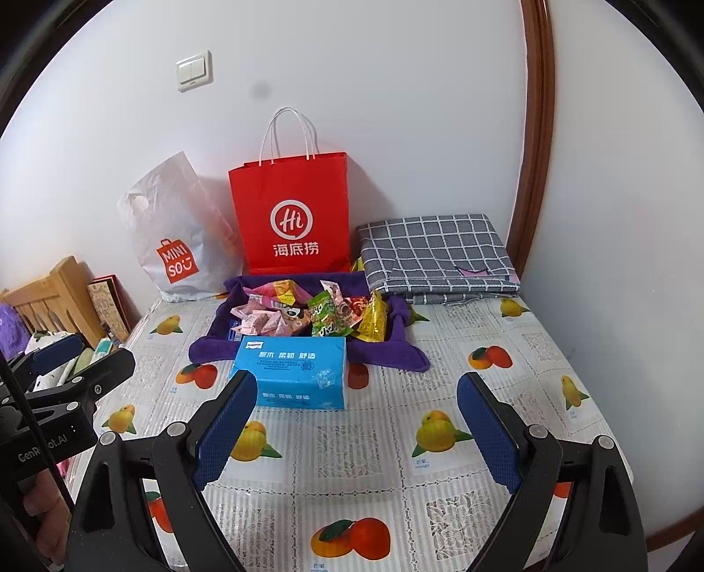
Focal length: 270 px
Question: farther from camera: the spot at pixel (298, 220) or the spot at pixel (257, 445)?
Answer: spot at pixel (298, 220)

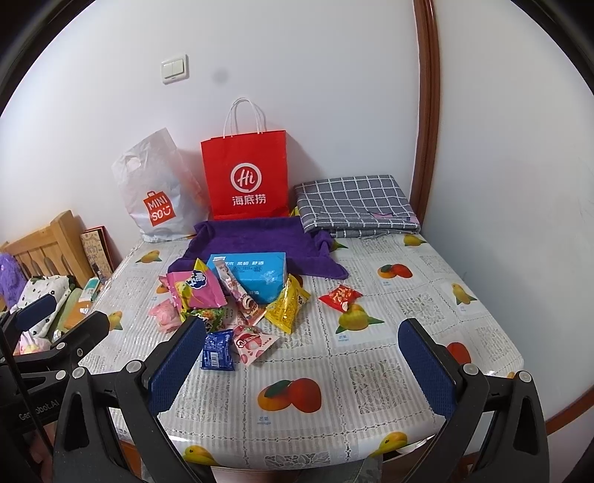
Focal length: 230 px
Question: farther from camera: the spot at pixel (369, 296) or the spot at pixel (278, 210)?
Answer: spot at pixel (278, 210)

